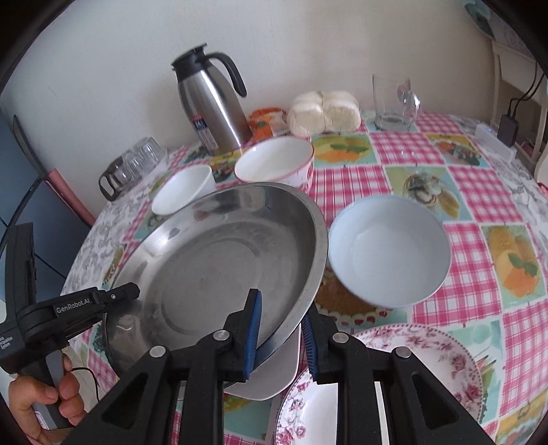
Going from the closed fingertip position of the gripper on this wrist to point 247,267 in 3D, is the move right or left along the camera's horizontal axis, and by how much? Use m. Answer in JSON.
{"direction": "left", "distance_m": 0.028}

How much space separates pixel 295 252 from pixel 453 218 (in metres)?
0.22

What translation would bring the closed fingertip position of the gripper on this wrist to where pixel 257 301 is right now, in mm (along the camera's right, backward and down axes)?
(-11, 25, -6)

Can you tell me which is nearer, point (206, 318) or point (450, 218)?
point (206, 318)

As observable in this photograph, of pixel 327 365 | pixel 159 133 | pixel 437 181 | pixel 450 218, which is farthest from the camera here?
pixel 159 133

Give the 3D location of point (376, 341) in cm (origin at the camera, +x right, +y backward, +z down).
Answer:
(8.3, -14.9, 8.4)

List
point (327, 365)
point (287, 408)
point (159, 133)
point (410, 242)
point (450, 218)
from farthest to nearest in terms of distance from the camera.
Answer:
point (159, 133), point (450, 218), point (410, 242), point (287, 408), point (327, 365)

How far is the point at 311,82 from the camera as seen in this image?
0.42 metres

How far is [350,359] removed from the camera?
0.203 ft

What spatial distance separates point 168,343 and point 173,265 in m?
0.09

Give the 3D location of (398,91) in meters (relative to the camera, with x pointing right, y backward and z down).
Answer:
(0.226, -0.272, -0.282)

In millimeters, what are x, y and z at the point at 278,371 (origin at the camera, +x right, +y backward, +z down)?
(0, -149, 107)

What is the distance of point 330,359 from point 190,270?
6.90 inches

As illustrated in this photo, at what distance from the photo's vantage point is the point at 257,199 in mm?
212

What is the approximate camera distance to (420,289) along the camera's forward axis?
5.60 inches

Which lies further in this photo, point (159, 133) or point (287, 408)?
point (159, 133)

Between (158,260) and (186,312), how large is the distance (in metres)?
0.09

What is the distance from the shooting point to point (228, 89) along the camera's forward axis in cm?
37.3

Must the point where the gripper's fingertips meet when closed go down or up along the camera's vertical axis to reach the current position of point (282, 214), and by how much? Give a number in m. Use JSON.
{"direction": "up", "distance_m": 0.061}

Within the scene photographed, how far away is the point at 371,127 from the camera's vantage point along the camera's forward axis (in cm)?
37.0

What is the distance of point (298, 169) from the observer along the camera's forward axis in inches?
9.38

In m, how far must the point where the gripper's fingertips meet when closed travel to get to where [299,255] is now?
0.04

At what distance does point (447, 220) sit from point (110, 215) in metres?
0.83

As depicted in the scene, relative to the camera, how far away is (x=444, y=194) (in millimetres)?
225

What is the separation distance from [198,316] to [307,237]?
11.5 centimetres

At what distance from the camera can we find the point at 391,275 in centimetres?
17.4

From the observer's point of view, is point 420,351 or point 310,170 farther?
point 310,170
